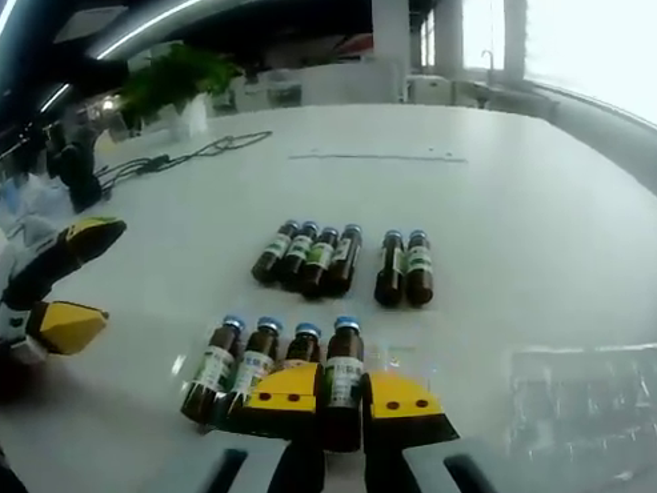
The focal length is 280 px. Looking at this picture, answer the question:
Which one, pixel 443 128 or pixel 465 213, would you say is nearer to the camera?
pixel 465 213

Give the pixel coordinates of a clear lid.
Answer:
(584,399)

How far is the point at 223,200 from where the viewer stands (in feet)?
1.14

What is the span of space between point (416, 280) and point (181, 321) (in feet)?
0.57

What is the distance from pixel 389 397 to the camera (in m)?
0.08

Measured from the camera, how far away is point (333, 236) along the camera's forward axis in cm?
22.7

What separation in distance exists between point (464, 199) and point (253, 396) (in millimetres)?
292

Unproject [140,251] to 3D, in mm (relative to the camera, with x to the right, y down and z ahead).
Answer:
(-216, 8, 271)

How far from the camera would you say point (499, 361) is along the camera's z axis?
13.6 cm

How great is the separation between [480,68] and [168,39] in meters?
4.99

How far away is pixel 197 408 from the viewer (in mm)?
113

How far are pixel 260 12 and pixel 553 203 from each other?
16.319 ft

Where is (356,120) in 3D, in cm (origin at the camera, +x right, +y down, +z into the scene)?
(6.5, -31.0, 64.4)

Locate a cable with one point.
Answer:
(163, 160)

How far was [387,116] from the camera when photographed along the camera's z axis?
0.66 meters

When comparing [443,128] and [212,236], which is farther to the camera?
[443,128]

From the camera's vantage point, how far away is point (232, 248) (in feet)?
0.85

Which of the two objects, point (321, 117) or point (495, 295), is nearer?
point (495, 295)

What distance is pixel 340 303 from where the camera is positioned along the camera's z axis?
0.632 ft
